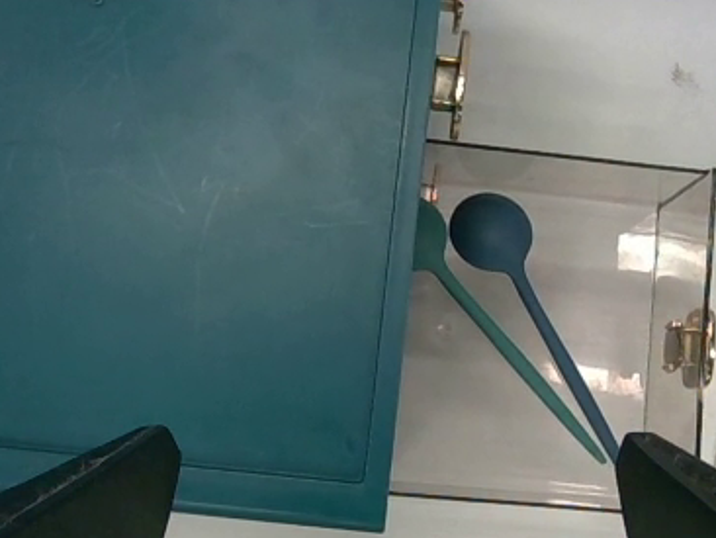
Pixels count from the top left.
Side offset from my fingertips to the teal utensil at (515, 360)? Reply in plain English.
To line the gripper up with the teal utensil at (515, 360), it needs to move 5.1cm to the right.
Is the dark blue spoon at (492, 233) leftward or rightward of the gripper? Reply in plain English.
With the gripper as reference, the dark blue spoon at (492, 233) sits to the right.
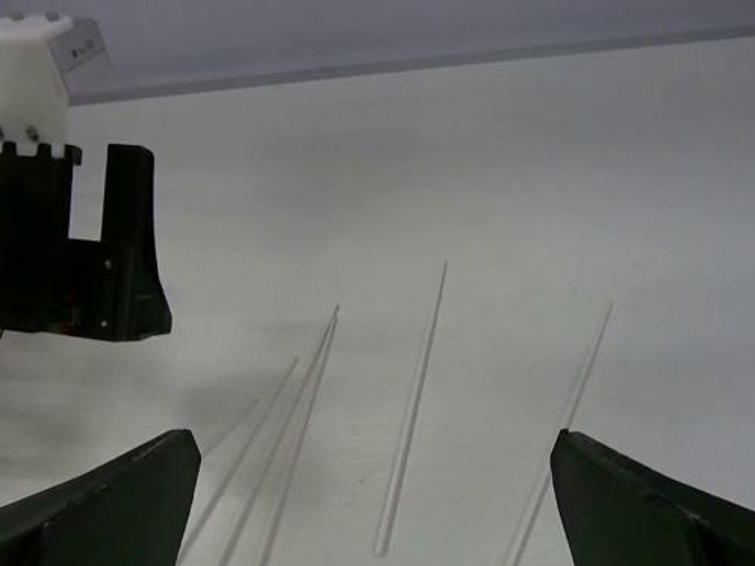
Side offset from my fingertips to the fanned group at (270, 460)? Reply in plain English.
To line the gripper up with the fanned group at (270, 460), it needs to move 7.3cm to the left.
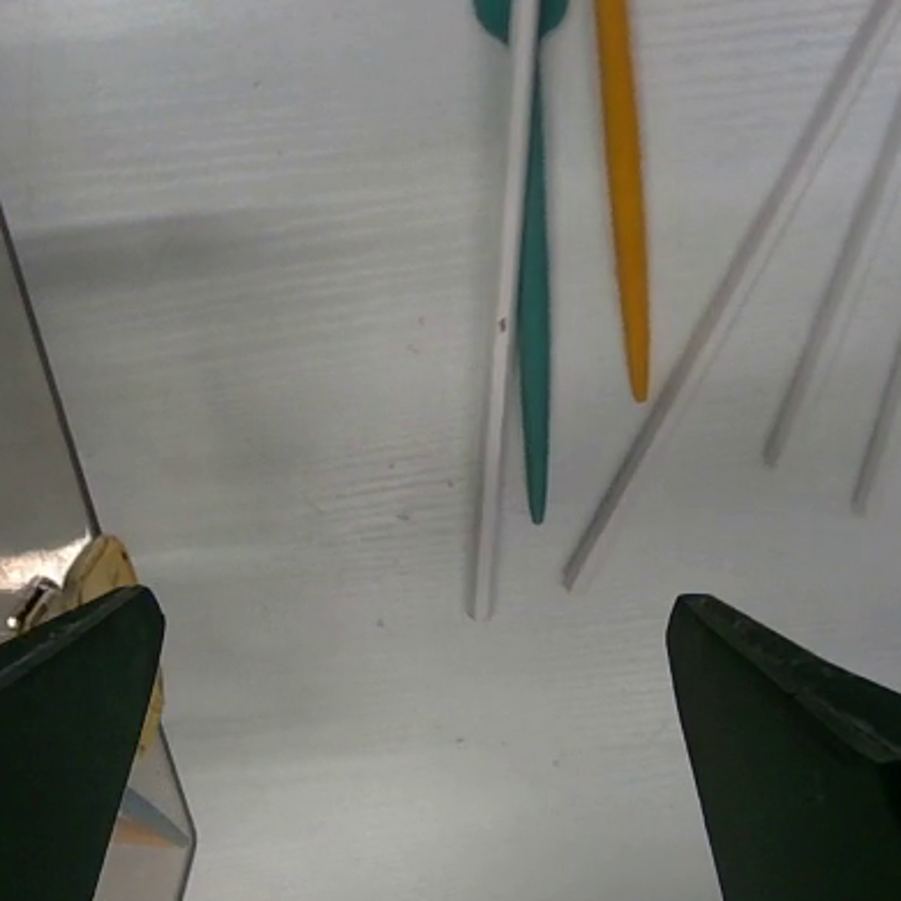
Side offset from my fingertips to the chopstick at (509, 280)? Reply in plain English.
To line the gripper up with the chopstick at (509, 280), it needs to move 2.2cm to the right.
